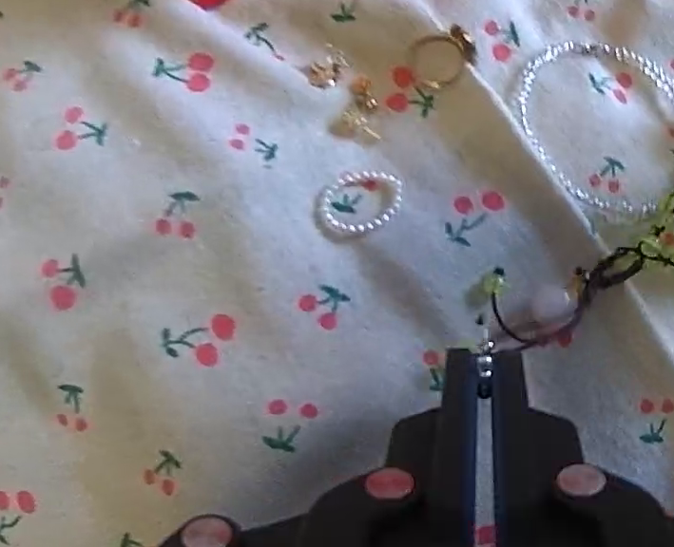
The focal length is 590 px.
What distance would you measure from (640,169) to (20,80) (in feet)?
0.630

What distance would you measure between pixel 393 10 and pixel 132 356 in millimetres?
122

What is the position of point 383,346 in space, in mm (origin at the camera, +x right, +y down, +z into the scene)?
(11, 18, 143)

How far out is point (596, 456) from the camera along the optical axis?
0.136 m

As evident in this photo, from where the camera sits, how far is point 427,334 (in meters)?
0.144

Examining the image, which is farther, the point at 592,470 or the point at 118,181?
the point at 118,181

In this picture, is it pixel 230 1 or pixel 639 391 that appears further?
pixel 230 1

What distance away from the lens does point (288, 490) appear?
13.3 centimetres

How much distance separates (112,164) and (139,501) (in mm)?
87

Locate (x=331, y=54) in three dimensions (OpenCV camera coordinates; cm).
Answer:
(-0.4, -6.3, 16.3)

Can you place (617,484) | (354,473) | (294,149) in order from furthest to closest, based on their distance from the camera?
(294,149) > (354,473) > (617,484)

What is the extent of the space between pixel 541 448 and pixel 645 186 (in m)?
0.104

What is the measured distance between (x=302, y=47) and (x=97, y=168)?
0.069 meters

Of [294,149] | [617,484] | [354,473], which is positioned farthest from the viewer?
[294,149]

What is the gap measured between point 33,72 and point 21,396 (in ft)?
0.303

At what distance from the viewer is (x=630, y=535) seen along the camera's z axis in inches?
2.51

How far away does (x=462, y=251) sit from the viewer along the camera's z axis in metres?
0.150

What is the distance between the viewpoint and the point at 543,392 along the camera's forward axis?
0.463 ft

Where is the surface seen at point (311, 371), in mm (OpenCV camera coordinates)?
(-7, 24, 141)

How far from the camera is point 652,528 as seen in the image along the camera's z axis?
0.063 m

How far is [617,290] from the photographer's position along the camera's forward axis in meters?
0.144

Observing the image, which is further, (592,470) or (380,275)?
(380,275)

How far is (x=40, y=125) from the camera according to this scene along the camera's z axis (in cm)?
15.2
